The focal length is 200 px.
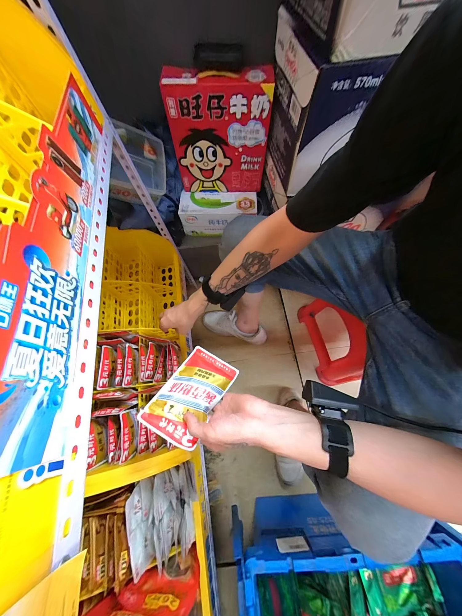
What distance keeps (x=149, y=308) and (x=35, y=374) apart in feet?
1.782

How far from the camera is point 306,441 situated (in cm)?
25.0

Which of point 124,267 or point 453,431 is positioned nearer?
point 453,431

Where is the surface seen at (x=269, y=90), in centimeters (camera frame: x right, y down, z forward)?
(9.1, -50.9, 47.6)

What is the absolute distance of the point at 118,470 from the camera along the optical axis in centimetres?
39.5

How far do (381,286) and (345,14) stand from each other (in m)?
0.400

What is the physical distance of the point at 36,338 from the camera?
0.168 metres

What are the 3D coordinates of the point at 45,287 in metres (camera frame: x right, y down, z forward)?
(-0.170, -0.019, 0.187)

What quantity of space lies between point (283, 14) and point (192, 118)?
260 mm

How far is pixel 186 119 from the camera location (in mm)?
536

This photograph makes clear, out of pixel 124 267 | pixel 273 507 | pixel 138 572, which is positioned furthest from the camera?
pixel 124 267

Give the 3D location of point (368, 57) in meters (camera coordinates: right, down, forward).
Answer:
(0.215, -0.394, 0.320)

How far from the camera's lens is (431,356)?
0.345 m

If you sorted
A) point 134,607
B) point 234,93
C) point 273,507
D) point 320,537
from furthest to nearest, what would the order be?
point 273,507
point 234,93
point 320,537
point 134,607

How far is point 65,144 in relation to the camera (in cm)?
26.0

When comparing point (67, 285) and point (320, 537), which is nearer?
point (67, 285)

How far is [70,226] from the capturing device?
237 millimetres

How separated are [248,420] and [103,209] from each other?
37.4 cm

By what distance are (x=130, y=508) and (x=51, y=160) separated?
591 mm

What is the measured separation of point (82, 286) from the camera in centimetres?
23.5

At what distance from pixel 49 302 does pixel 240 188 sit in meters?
0.704

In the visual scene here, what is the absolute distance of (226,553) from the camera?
24.83 inches

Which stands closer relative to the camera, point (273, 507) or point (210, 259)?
point (273, 507)
